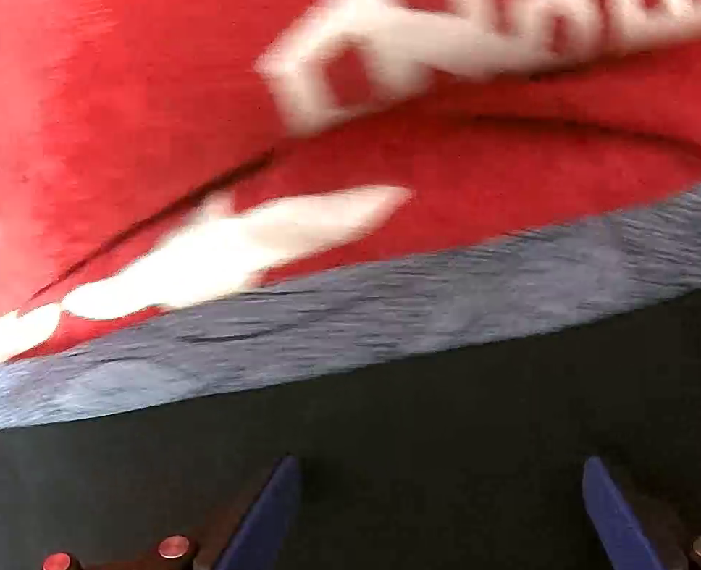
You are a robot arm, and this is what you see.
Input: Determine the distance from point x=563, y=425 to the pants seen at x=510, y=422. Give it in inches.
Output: 0.6 in
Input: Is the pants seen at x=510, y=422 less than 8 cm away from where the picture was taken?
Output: no
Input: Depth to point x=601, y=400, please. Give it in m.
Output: 0.114 m
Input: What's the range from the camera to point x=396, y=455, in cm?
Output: 12.7 cm
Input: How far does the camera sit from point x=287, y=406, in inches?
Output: 5.6 in
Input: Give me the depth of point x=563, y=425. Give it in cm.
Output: 11.5 cm
